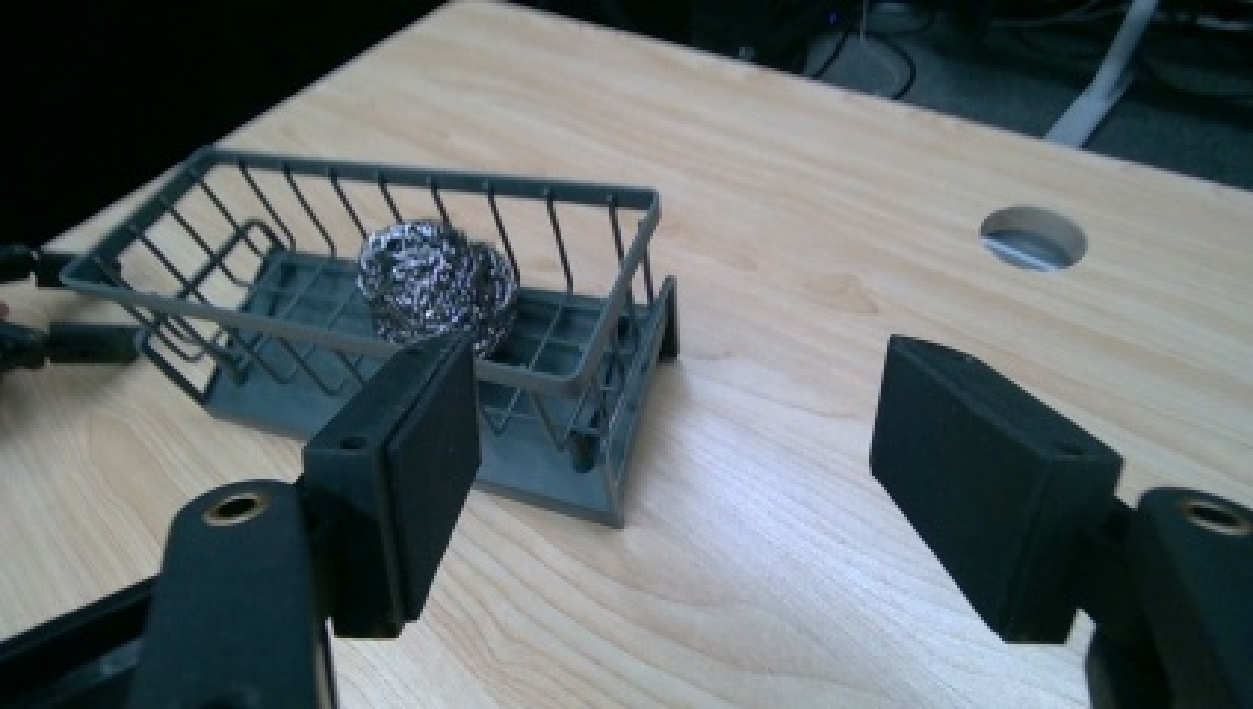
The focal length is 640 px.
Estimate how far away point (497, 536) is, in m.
0.274
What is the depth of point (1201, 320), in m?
0.290
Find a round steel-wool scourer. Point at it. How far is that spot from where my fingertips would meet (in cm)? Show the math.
Where the fingertips would meet: pixel (676, 391), depth ≈ 11.2 cm
Round steel-wool scourer: pixel (435, 282), depth ≈ 23.7 cm
Ahead = object depth - fingertip depth = 23.7 - 11.2 = 12.5 cm
Right of the fingertips ≈ -7.9 cm
Down from the fingertips ≈ -3.3 cm
Total distance = √(ahead² + right² + down²) = √(12.5² + (-7.9)² + (-3.3)²) = 15.2 cm
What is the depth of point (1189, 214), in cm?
33.0
